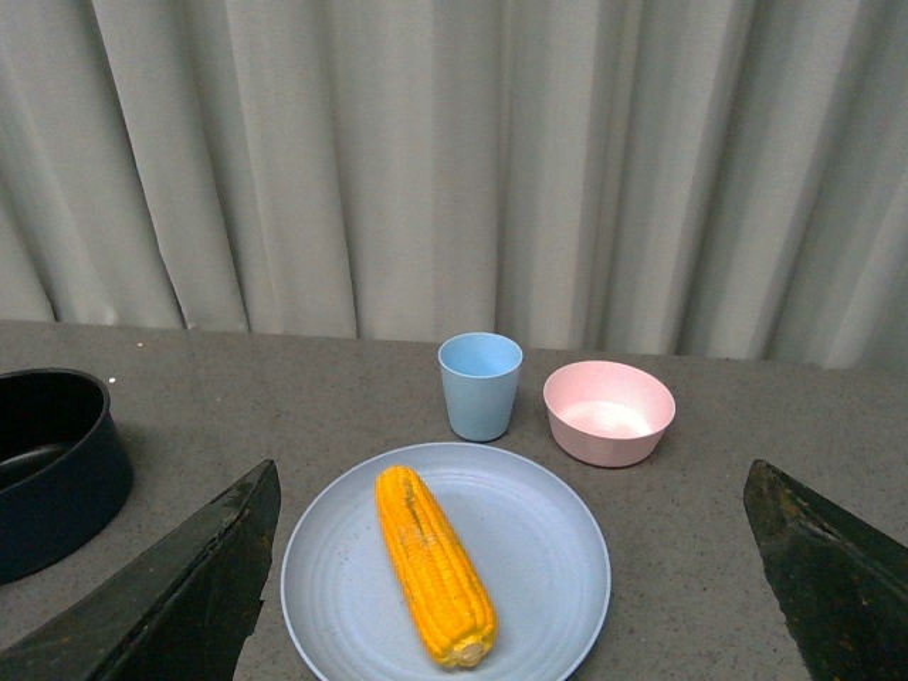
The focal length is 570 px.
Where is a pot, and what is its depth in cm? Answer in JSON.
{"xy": [50, 470], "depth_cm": 39.4}
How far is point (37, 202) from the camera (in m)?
0.675
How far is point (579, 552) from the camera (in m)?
0.409
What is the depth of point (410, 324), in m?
0.694
